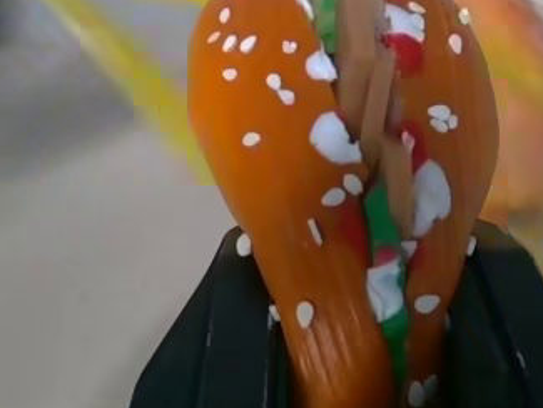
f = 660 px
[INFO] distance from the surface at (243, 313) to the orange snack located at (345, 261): 1.2 centimeters
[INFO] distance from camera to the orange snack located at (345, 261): 6.3 centimeters
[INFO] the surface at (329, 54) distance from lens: 6.8 centimeters
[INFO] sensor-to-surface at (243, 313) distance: 6.7 centimeters
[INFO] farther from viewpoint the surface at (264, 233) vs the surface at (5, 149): the surface at (5, 149)
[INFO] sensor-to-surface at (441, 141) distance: 6.7 centimeters
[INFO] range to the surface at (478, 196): 7.0 centimeters
